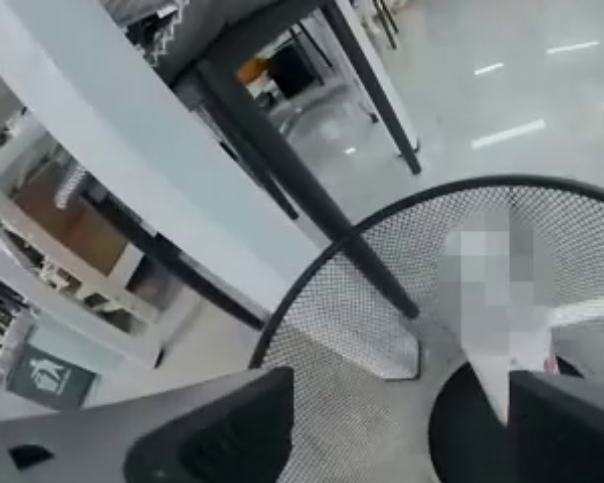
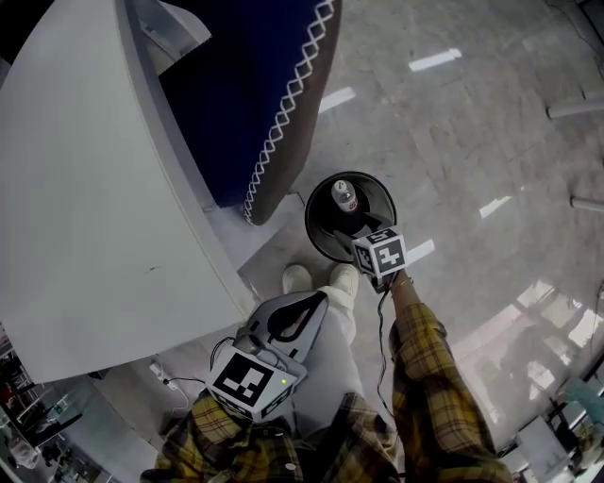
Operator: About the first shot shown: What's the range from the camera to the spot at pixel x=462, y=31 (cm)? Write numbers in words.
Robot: ninety-eight centimetres
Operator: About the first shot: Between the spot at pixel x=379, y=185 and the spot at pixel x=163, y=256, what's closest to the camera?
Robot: the spot at pixel x=163, y=256
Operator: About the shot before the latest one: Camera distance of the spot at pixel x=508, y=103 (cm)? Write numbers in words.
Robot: fifty-five centimetres
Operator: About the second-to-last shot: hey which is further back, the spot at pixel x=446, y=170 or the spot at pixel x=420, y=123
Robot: the spot at pixel x=420, y=123
